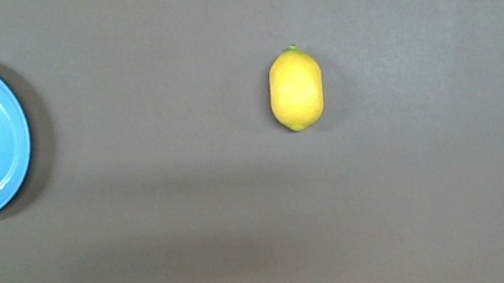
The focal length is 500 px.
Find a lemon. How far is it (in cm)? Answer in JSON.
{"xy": [296, 82], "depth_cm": 52.7}
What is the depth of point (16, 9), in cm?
57.3
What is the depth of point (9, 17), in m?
0.57
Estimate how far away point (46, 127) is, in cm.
59.0
